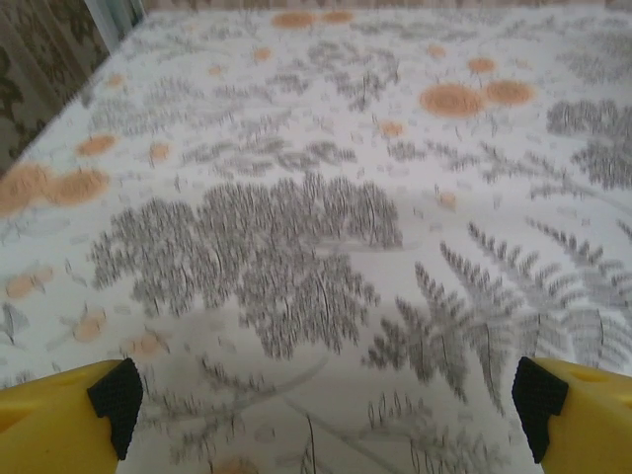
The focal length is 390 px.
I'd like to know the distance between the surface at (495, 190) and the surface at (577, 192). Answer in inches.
1.7

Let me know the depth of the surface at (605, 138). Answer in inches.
8.9

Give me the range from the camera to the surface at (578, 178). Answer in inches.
8.2

